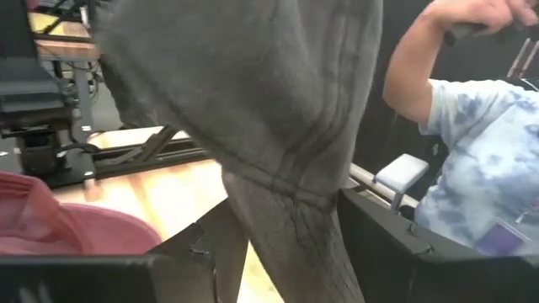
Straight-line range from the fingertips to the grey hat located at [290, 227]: 1.2 cm.
